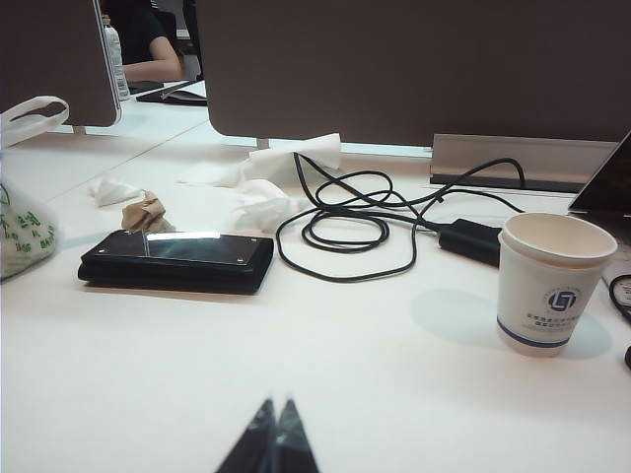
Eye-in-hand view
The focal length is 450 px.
How big is the black wallet-like case along its longest side, in inches? Round it. Tell me briefly. -> It's 7 inches long.
Measure the straight-line distance from the plastic bag near (20, 227) to the power brick near (472, 239). Report lengths in inches. Round it. Tell me briefly. -> 18 inches or so.
What's the camera's distance to the plastic bag, in inches? Round it. Tell me briefly. -> Roughly 18 inches from the viewpoint.
